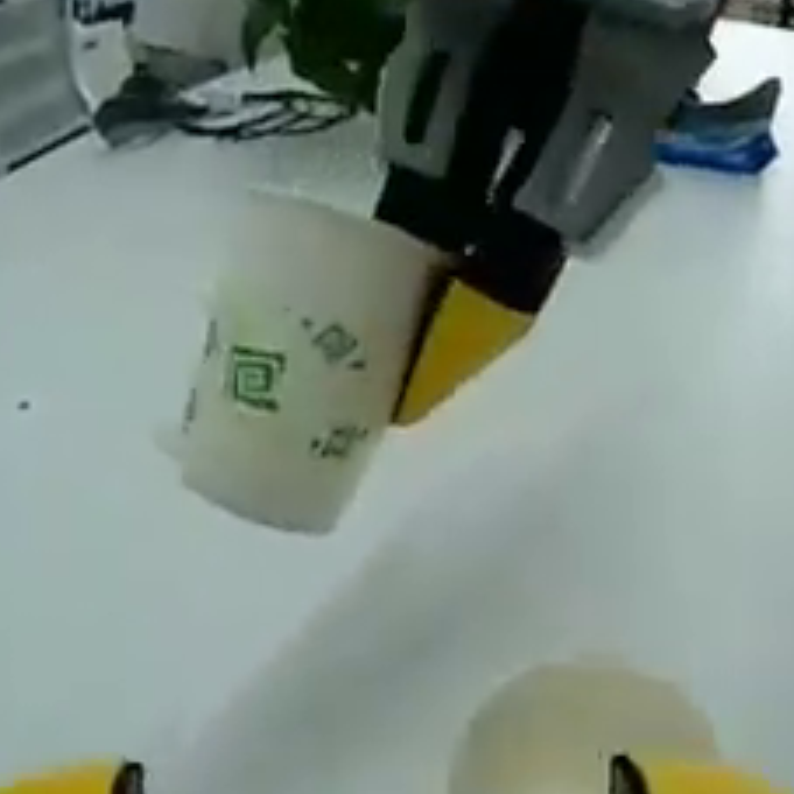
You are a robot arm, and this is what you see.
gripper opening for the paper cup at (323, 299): 0.05 meters
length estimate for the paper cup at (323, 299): 0.09 meters
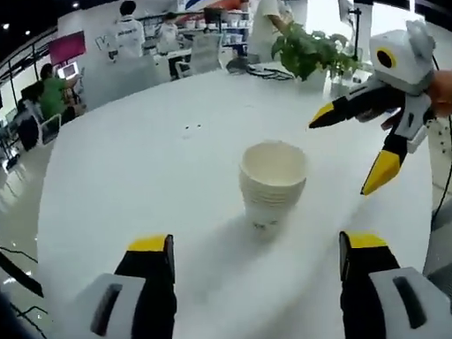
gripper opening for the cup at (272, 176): 0.06 meters
